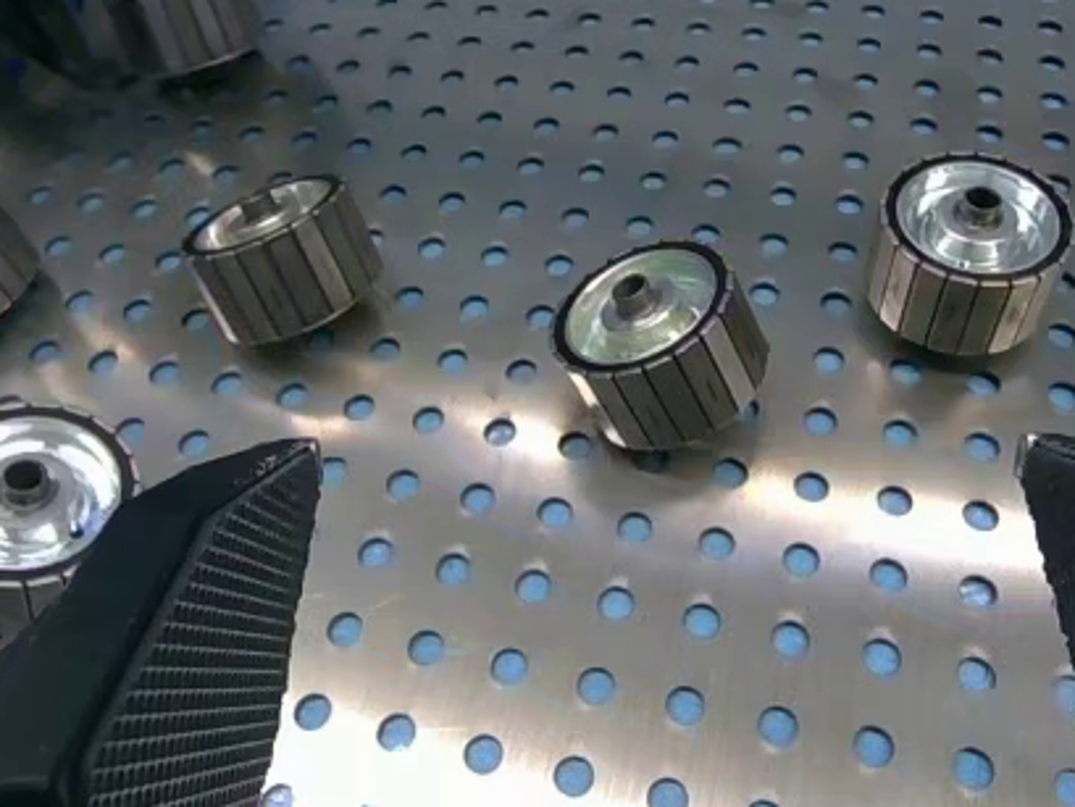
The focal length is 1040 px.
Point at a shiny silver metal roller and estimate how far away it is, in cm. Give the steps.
Position in the image: (182, 24)
Endpoints: (123, 46), (254, 0)
Apparent span = sqrt((254 - 123)**2 + (46 - 0)**2) = 139 px
Actual span ~ 4.1 cm
Distance from the camera = focal length * actual span / apparent span = 1040 * 4.1 / 139 = 30.7 cm
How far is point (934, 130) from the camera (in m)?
0.278
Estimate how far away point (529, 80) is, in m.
0.302
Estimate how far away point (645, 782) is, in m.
0.178
